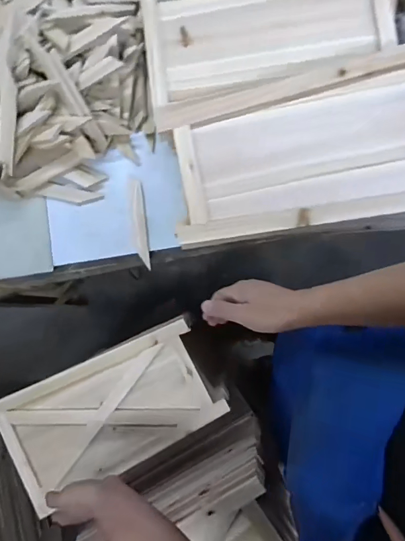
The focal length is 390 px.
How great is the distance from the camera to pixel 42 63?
692 mm

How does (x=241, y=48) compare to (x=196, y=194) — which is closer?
(x=196, y=194)

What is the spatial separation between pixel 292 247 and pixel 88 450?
818mm

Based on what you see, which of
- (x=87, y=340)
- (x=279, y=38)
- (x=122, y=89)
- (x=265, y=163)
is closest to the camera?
(x=265, y=163)

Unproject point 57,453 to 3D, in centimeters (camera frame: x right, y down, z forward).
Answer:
(-30.8, 38.7, 81.7)

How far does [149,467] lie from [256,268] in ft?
2.207

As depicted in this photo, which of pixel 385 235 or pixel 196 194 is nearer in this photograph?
pixel 196 194

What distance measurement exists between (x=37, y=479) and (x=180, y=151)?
0.720m

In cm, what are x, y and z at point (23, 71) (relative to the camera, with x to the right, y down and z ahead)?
(-32.4, -35.9, 70.0)

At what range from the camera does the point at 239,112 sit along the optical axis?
60.7cm

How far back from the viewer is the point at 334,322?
45.9cm

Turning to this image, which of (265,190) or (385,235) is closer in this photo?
(265,190)

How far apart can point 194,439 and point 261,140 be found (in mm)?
699

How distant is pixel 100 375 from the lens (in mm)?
808

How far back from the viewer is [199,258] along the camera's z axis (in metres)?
1.423

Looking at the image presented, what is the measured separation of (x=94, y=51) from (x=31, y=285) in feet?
1.556

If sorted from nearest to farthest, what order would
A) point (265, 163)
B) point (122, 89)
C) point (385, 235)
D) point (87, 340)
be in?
point (265, 163) < point (122, 89) < point (385, 235) < point (87, 340)

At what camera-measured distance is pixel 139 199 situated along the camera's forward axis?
0.785 m

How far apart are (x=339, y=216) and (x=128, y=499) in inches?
20.28

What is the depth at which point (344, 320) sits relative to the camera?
452 millimetres

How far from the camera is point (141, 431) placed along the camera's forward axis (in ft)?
2.592

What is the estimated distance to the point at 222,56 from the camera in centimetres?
69.3

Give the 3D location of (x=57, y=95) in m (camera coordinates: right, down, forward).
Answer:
(-0.266, -0.320, 0.709)
